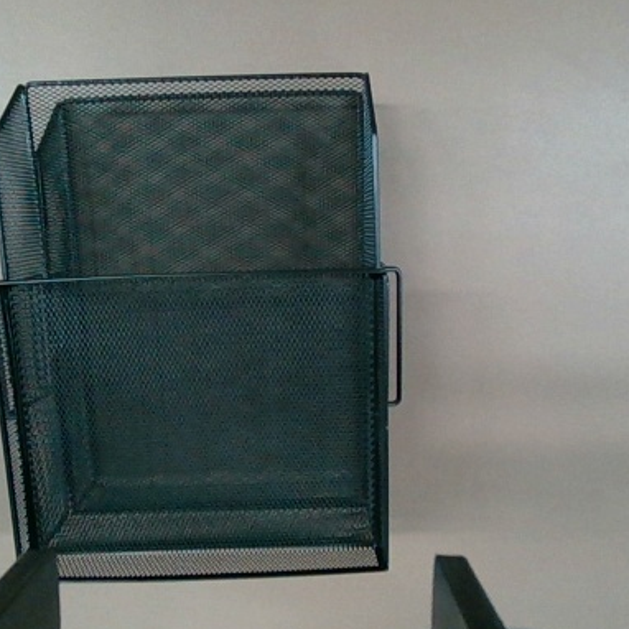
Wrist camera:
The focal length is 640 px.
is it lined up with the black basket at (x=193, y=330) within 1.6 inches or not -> no
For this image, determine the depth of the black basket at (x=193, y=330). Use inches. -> approx. 21.2 inches
